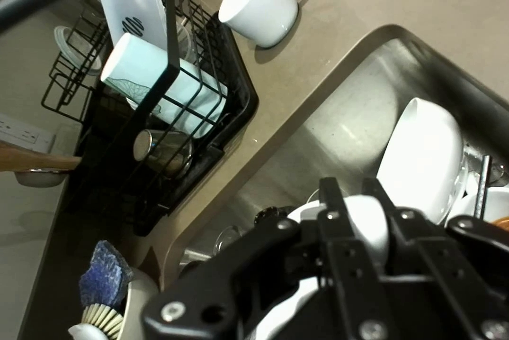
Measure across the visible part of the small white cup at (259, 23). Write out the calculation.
Actual size ≈ 8.9 cm
Endpoints: (224, 23), (293, 23)
Size in the image = 293 − 224 = 69 px
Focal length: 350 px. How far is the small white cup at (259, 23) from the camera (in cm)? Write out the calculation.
Distance from the camera = focal length × actual size / size in the image = 350 × 8.9 / 69 = 45.1 cm
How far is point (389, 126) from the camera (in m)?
0.430
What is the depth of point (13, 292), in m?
0.455
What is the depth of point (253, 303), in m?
0.104
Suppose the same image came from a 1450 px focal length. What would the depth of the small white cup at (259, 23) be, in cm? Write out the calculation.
Distance from the camera = focal length × actual size / size in the image = 1450 × 8.9 / 69 = 187.0 cm
